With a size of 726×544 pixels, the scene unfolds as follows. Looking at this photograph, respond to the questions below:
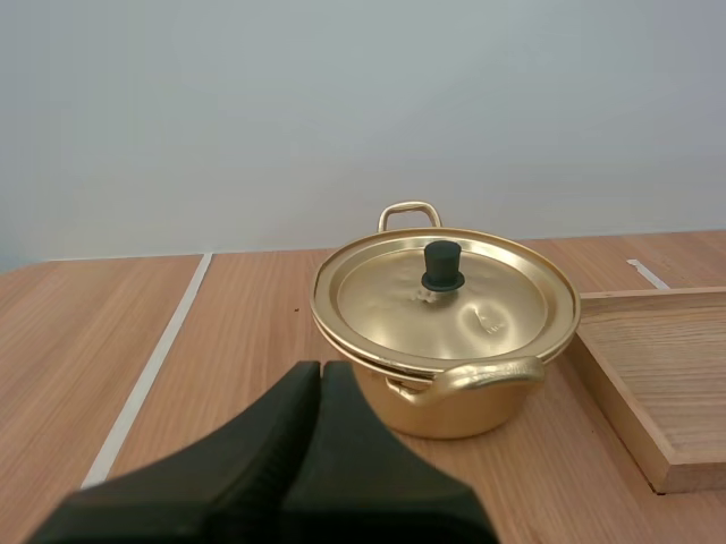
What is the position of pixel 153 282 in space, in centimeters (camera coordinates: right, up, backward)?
(-21.5, -1.2, -43.5)

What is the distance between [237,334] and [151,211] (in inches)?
7.50

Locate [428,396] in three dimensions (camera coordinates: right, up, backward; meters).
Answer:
(0.027, -0.060, -0.211)

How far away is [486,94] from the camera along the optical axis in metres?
0.416

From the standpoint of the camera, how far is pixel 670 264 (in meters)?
0.443

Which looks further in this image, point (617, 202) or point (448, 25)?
point (617, 202)

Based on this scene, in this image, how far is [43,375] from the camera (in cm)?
32.3

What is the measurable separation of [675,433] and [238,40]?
17.14 inches

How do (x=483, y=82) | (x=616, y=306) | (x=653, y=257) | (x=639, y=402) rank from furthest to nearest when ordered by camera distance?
(x=653, y=257)
(x=483, y=82)
(x=616, y=306)
(x=639, y=402)

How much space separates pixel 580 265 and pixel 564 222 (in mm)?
67

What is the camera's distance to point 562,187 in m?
0.470

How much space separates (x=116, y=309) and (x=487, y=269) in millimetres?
325

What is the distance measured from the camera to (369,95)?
410 mm

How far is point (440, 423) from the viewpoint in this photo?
24.7 centimetres

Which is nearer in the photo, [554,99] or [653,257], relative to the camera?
[554,99]

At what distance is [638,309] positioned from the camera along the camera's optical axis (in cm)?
36.2

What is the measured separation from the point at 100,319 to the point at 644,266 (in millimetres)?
519

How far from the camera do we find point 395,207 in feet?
1.183

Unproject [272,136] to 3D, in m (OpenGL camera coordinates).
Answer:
(-0.095, 0.130, -0.425)

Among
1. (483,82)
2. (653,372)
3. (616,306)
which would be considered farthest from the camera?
(483,82)

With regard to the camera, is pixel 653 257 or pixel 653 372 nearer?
pixel 653 372

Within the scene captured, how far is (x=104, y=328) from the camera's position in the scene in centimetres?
37.1

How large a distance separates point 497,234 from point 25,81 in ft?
1.563
